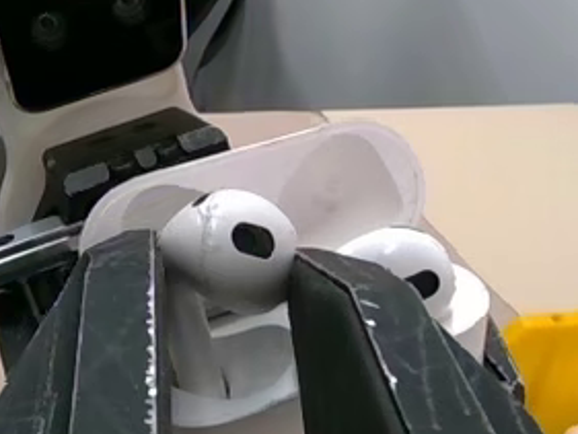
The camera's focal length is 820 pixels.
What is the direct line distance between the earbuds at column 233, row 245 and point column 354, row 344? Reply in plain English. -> The segment joining the earbuds at column 233, row 245 and point column 354, row 344 has a length of 2.7 cm.
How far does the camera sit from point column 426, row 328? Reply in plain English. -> Point column 426, row 328 lies at roughly 7.6 cm from the camera.
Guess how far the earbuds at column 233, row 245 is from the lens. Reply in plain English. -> The range from the camera to the earbuds at column 233, row 245 is 9.7 cm.
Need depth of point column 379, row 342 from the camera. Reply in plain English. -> The range from the camera to point column 379, row 342 is 7.3 cm.
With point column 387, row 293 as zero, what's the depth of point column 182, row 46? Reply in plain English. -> Measured from the camera, point column 182, row 46 sits behind point column 387, row 293 by 9.8 cm.
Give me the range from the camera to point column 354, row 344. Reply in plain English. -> From the lens, point column 354, row 344 is about 7.4 cm away.
